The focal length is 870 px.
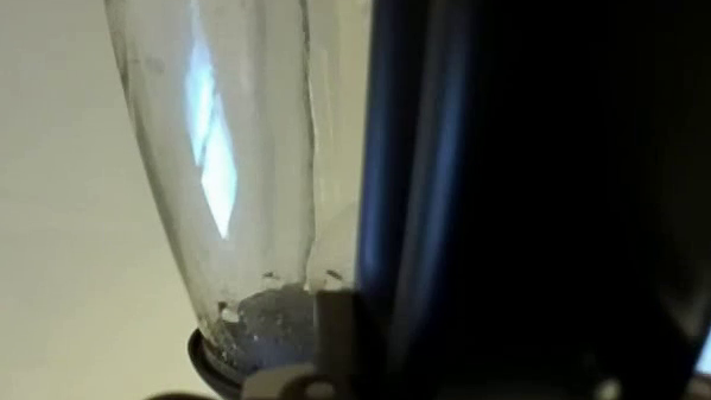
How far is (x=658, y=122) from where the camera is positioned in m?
0.096

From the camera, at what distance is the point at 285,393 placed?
12.4 cm

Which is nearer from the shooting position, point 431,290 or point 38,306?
point 431,290

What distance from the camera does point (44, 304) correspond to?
115.6 cm

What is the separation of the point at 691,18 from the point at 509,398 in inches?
2.12

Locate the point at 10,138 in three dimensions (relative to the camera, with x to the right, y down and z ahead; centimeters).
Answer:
(-48.0, -8.6, 118.5)

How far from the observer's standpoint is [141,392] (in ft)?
3.675

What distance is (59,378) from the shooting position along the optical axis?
1.144m

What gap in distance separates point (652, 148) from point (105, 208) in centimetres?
111.4

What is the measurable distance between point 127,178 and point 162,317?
191 millimetres

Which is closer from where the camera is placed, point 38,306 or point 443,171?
point 443,171

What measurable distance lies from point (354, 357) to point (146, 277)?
1037 mm

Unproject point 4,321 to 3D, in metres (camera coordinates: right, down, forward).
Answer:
(-0.485, 0.167, 1.166)

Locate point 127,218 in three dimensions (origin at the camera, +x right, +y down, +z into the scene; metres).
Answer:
(-0.304, 0.025, 1.141)

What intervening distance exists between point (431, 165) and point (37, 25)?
120.2cm

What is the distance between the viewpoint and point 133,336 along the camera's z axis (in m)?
1.128

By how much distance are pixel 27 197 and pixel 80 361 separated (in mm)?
237

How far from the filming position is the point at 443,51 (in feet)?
0.305

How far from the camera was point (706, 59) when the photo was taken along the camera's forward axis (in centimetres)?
9.2

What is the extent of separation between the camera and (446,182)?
0.100m
